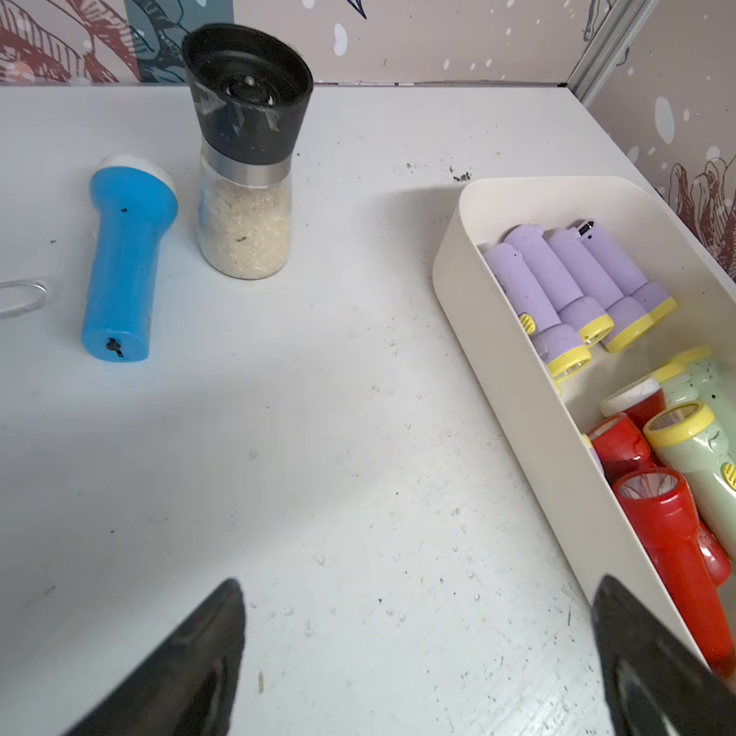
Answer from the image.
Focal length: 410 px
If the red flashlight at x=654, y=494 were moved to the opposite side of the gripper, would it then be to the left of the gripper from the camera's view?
Yes
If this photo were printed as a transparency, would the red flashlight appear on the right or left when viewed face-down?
Left
